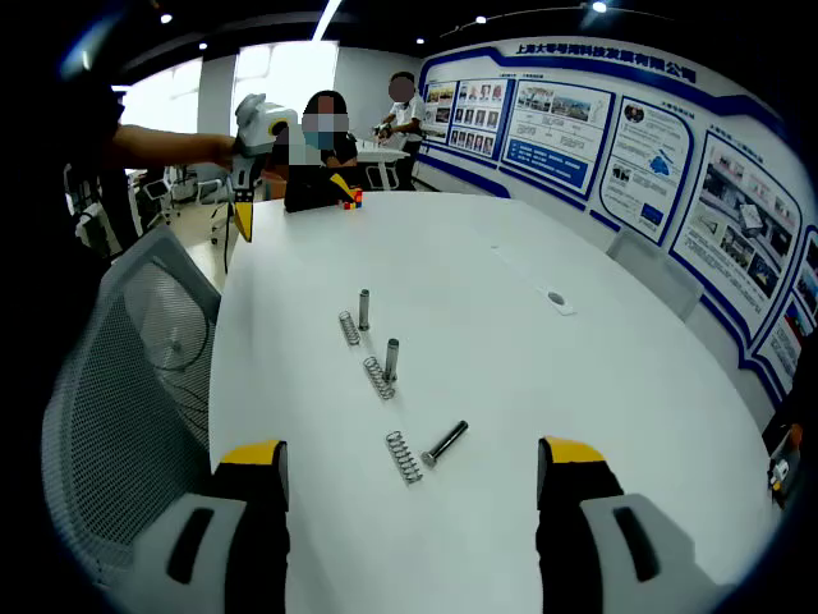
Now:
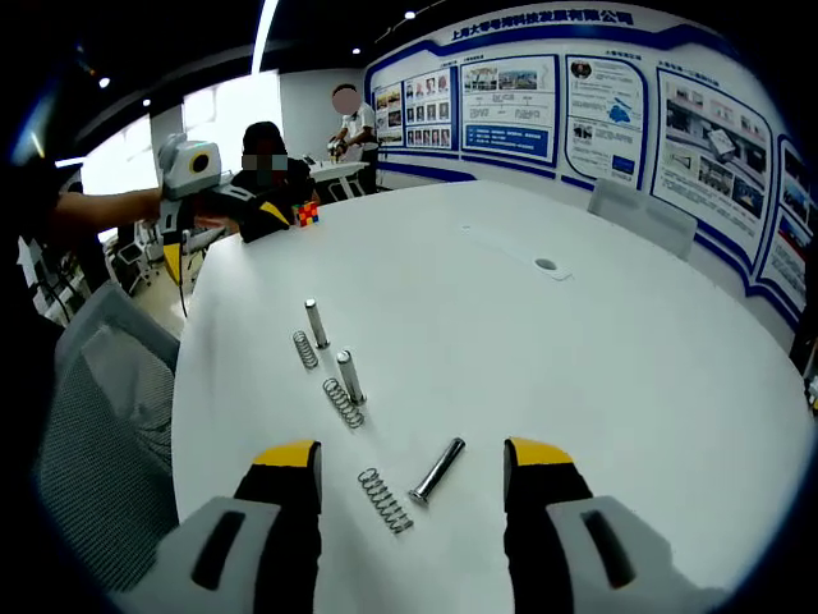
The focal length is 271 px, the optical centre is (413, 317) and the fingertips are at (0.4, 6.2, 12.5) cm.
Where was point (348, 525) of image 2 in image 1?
[373, 472]
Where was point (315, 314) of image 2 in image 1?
[365, 301]
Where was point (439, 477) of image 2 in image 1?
[446, 447]
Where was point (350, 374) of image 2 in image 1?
[393, 357]
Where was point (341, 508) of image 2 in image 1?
[370, 458]
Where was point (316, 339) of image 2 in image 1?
[359, 321]
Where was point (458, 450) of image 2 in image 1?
[462, 429]
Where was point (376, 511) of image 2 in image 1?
[396, 464]
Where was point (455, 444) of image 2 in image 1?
[461, 425]
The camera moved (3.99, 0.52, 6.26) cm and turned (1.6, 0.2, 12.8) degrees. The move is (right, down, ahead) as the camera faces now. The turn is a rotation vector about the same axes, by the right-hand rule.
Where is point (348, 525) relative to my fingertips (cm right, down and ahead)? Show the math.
Match in image 1: (373, 472)
Lens distortion: too large to triangulate
Depth: about 14.2 cm
Right of the camera: about -4.5 cm
Down from the camera: about 14.3 cm
From the fingertips = (right, down, depth) - fingertips = (-4.5, 14.3, 14.2) - (0.4, 6.2, 12.5) = (-4.9, 8.1, 1.7) cm
Would the fingertips close on that exact spot? no
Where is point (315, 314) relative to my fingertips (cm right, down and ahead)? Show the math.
Match in image 1: (365, 301)
Lens distortion: too large to triangulate
Depth: about 26.1 cm
Right of the camera: about -10.0 cm
Down from the camera: about -0.3 cm
From the fingertips = (right, down, depth) - fingertips = (-10.0, -0.3, 26.1) - (0.4, 6.2, 12.5) = (-10.4, -6.5, 13.6) cm
Would the fingertips close on that exact spot? no
